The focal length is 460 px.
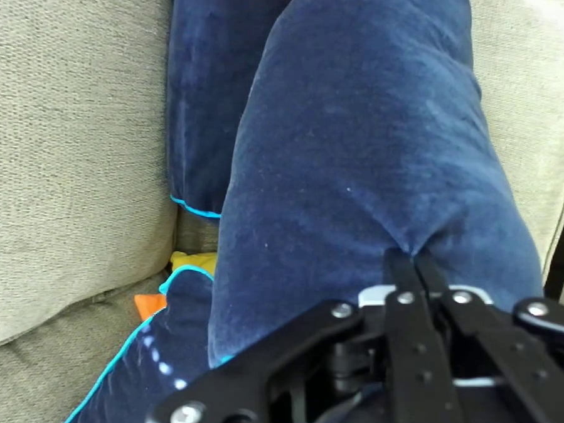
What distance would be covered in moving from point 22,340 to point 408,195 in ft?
1.623

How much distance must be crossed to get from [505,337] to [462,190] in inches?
2.84

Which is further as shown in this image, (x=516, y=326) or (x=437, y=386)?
(x=516, y=326)

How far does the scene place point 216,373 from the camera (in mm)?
98

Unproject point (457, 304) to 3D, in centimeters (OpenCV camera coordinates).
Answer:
(4.8, 2.5, 12.1)

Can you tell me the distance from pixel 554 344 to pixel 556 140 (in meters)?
0.550

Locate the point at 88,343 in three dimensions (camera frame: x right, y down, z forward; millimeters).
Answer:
(-222, 153, 556)

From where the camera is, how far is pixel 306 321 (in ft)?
0.382

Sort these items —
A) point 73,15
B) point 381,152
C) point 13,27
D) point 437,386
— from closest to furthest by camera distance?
1. point 437,386
2. point 381,152
3. point 13,27
4. point 73,15

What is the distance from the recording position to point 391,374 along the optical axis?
88 millimetres

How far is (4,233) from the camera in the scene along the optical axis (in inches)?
15.59

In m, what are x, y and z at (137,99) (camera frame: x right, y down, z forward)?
(-0.138, -0.108, 0.462)

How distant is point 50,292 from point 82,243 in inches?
2.22

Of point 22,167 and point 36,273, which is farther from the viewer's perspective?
point 36,273

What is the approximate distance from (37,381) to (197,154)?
28.8cm

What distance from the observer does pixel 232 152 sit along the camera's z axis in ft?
1.603

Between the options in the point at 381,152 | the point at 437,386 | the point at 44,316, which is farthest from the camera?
the point at 44,316

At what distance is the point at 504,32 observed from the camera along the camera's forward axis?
20.40 inches

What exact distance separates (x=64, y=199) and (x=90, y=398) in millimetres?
177

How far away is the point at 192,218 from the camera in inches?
25.16

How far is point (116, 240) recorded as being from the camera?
510 millimetres

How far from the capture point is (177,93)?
47.9 centimetres

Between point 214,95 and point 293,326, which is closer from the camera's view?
point 293,326
